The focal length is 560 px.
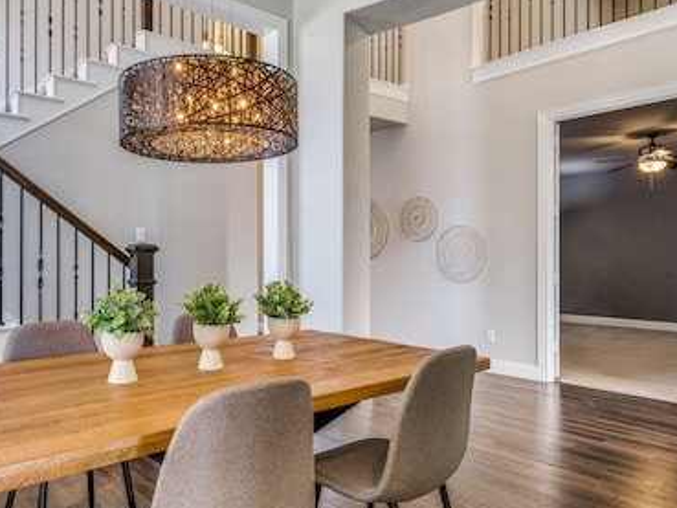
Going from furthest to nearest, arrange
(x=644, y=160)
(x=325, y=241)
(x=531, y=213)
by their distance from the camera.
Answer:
(x=644, y=160) → (x=531, y=213) → (x=325, y=241)

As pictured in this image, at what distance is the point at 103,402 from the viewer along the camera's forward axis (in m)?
1.37

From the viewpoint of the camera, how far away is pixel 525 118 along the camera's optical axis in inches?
194

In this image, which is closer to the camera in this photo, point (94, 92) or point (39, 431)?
point (39, 431)

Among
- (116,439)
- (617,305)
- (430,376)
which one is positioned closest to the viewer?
(116,439)

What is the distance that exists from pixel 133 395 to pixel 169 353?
2.02 ft

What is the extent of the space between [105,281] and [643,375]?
4.69 meters

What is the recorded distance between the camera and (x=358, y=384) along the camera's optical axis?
166 centimetres

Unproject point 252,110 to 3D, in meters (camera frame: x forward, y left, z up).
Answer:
(1.97, 0.31, 0.51)

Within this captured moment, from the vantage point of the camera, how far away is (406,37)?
569cm

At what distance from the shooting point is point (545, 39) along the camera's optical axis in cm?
537

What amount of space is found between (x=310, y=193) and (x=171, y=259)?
1.63 m

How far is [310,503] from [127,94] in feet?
5.04

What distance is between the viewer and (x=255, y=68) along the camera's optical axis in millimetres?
1985

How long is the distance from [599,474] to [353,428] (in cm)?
133

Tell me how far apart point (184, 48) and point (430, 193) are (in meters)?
2.64

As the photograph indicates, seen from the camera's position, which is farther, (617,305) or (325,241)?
(617,305)

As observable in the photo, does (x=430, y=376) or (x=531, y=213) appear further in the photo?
(x=531, y=213)

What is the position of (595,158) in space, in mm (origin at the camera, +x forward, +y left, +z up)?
(7828, -3353, 1253)

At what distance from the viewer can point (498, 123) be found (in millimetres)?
5113

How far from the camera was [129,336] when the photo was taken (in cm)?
156

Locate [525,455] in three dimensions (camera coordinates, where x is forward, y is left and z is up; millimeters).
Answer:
(3015, -962, -1057)

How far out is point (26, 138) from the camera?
4.03 m
